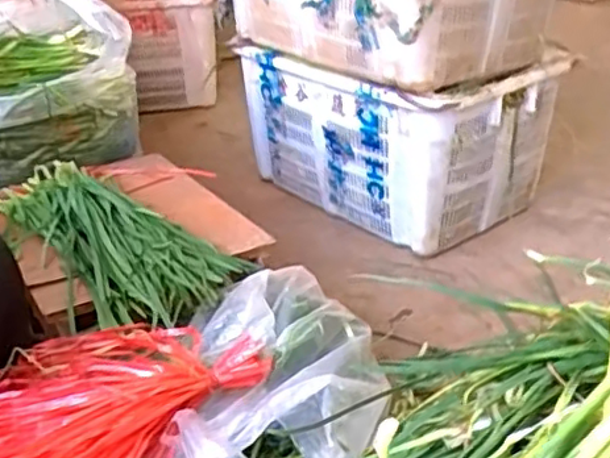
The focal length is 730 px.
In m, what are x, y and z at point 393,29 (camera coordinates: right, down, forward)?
(0.158, -0.357, 1.322)

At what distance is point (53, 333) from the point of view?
36.45 inches

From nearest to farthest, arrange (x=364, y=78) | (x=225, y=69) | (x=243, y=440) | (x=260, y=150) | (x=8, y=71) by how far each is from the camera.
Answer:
(x=243, y=440) < (x=8, y=71) < (x=364, y=78) < (x=260, y=150) < (x=225, y=69)

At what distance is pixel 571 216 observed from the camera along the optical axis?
1.719 meters

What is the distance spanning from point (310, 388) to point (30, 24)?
0.943 m

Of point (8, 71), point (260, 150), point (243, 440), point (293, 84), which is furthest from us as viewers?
point (260, 150)

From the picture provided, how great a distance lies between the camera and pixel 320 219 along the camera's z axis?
1.715 m

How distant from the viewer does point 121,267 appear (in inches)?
38.38

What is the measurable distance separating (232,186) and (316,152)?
32.7cm

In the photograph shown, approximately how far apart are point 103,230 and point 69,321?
6.29 inches

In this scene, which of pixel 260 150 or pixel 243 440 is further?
pixel 260 150

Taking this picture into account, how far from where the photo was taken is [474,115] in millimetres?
1403

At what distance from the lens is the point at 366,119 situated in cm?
148.3

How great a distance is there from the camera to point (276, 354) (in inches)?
33.04

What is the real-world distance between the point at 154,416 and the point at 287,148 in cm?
103.6

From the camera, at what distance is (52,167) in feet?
3.991

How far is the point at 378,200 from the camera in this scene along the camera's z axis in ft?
5.149

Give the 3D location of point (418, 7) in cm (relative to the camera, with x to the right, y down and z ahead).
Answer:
(19.5, -38.1, 127.0)

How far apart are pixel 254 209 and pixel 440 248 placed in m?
0.489

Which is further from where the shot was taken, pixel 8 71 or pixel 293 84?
pixel 293 84

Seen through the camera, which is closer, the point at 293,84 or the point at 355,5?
the point at 355,5

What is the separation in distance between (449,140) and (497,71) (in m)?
0.186

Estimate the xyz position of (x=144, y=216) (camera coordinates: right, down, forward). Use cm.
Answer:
(-23.6, -1.8, 108.3)
